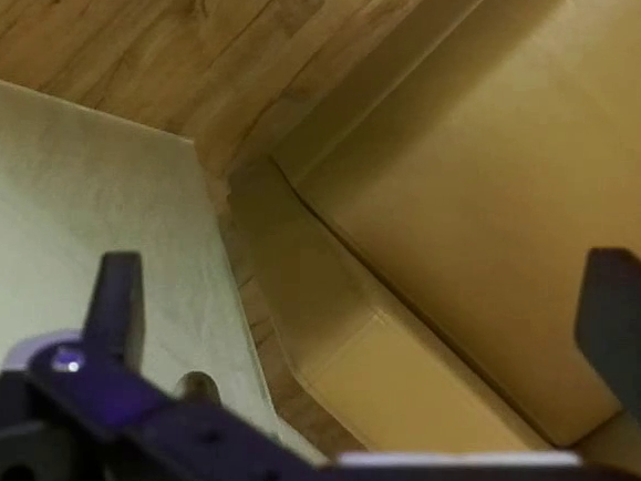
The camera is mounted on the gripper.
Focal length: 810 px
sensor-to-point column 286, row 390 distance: 75.9cm
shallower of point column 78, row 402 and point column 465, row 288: point column 78, row 402
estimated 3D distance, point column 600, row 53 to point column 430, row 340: 35.8cm
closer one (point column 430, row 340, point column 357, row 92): point column 430, row 340
